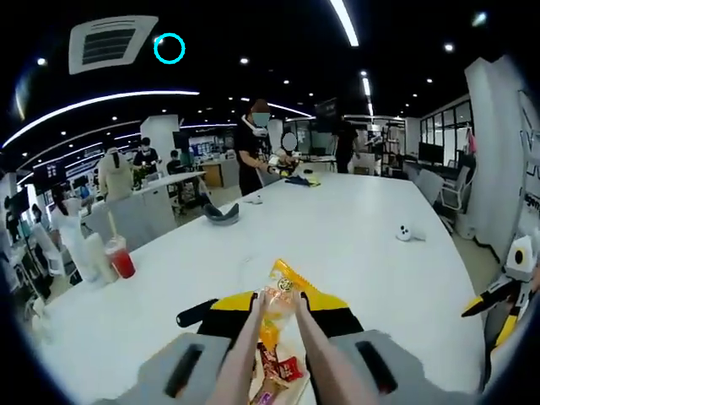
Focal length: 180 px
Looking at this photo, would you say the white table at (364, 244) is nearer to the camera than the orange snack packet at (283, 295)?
No

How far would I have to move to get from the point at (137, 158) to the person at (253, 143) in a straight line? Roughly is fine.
About 10 ft

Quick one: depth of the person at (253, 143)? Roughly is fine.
About 5 ft

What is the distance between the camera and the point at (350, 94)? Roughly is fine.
About 14 ft

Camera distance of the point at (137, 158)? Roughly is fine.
About 9 ft

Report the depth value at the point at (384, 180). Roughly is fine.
About 4 ft

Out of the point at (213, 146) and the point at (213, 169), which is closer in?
The point at (213, 169)

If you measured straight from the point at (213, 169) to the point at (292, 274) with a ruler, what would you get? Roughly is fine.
About 16 ft

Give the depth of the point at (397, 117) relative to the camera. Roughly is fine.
About 16 ft

